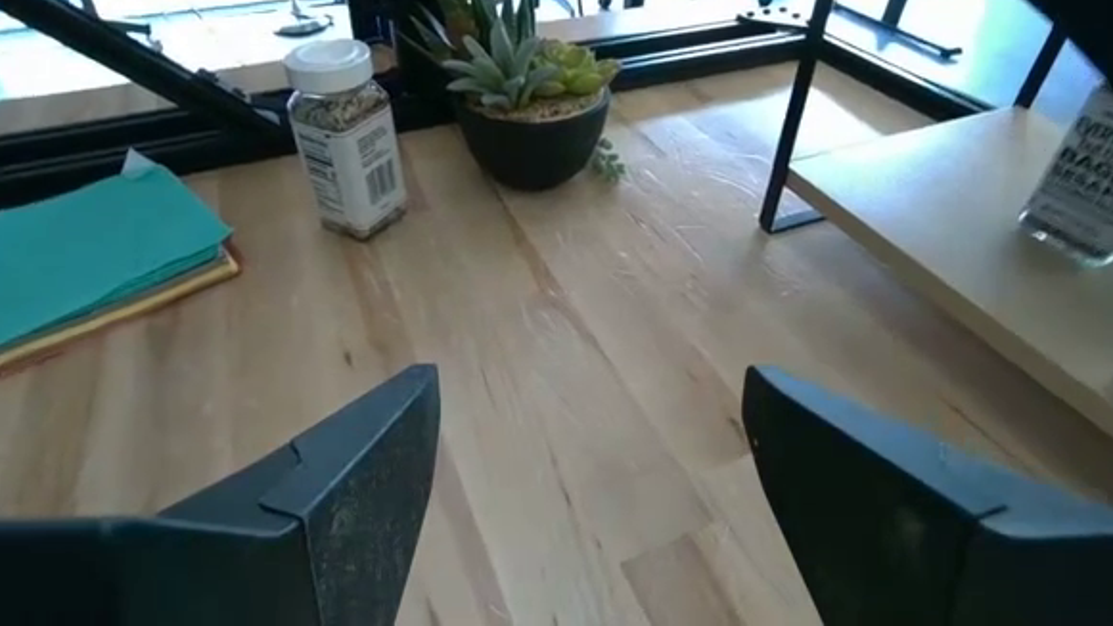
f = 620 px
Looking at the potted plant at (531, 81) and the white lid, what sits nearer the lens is the white lid.
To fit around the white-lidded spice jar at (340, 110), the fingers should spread 5.4 centimeters.
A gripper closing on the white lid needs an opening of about 4.3 centimeters.
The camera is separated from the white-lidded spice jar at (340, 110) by 32.3 centimeters.
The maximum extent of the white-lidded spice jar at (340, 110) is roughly 11.0 centimeters.
